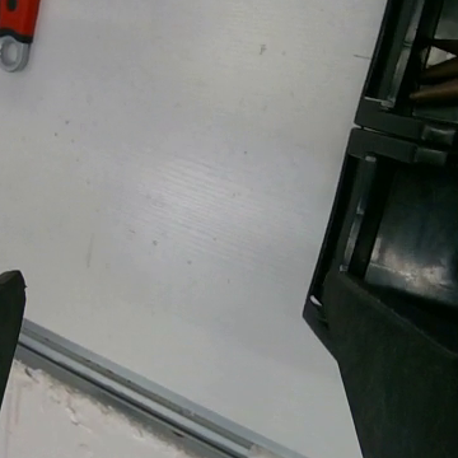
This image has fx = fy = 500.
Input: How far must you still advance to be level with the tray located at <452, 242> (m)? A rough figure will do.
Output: 0.09 meters or so.
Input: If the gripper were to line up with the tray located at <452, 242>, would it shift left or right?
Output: right
